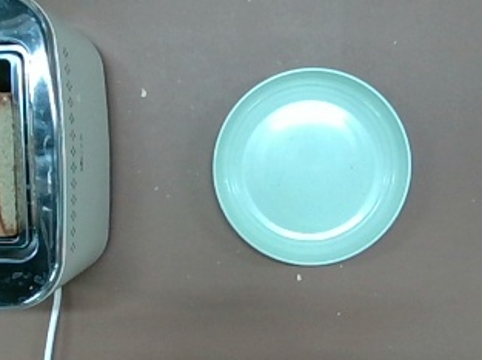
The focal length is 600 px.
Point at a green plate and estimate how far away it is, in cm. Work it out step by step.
Pixel: (311, 151)
Opposite edges: (242, 237), (382, 96)
Size in the image = sqrt((382 - 242)**2 + (237 - 96)**2) = 199 px
True size ~ 19.9 cm
Distance from the camera = focal length * true size / size in the image = 600 * 19.9 / 199 = 60.0 cm
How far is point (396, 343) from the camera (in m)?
0.64
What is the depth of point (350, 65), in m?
0.61
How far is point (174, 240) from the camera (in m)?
0.64
